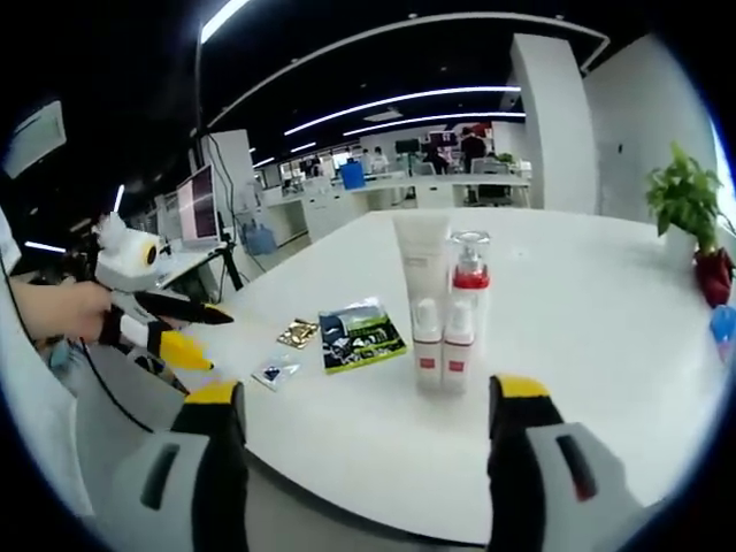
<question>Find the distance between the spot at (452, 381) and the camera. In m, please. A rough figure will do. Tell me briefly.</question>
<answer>It's 0.2 m away.</answer>
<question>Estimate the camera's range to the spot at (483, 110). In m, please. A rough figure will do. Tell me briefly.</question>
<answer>4.1 m.</answer>
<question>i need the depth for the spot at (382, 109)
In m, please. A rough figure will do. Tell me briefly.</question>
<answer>It's about 4.6 m away.</answer>
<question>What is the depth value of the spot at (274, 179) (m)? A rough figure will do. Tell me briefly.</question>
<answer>Around 5.3 m.</answer>
